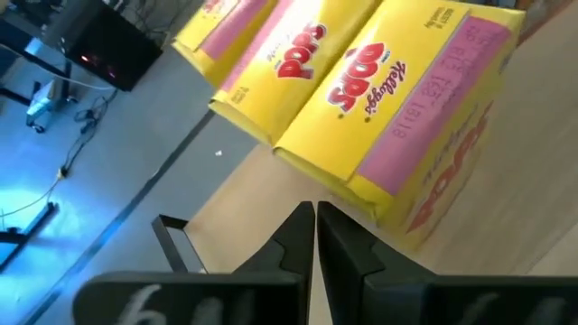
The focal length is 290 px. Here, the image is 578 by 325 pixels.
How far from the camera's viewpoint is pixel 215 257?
0.24 m

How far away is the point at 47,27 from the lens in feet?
7.02

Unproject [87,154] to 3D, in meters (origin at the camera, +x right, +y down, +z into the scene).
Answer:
(-1.673, -0.085, 2.377)

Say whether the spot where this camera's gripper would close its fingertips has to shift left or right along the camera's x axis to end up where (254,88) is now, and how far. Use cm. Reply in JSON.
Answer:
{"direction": "left", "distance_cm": 2.4}

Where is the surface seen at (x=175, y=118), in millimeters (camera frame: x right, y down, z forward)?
(-786, -317, 1988)

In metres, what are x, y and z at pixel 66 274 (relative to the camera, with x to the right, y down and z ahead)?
(-1.527, 0.746, 1.965)

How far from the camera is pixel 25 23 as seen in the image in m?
2.14

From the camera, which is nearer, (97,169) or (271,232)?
(271,232)

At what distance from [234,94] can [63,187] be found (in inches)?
115.01

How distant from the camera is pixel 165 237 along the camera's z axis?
233 millimetres

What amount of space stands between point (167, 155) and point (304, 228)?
77.95 inches

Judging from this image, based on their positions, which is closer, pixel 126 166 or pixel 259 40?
pixel 259 40

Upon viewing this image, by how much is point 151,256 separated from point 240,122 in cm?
180.1

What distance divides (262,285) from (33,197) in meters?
3.38

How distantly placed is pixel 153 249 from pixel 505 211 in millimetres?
1801

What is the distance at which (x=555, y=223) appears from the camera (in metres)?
0.15

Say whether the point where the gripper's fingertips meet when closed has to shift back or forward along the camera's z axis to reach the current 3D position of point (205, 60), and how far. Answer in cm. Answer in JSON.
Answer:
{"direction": "forward", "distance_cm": 2.4}

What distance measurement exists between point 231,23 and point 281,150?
7.5cm

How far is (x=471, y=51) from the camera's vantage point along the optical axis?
8.6 centimetres

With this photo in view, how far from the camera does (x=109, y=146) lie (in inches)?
88.81

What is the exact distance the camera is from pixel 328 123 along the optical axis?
0.09m

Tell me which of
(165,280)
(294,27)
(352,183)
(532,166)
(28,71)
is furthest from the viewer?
(28,71)

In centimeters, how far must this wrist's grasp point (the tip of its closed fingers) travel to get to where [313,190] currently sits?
11.3

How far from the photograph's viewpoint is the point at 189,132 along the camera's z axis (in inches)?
73.53

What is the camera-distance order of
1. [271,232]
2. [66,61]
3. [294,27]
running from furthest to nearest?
[66,61]
[271,232]
[294,27]

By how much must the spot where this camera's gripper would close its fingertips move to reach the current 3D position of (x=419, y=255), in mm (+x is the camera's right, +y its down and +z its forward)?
(67, 35, 65)
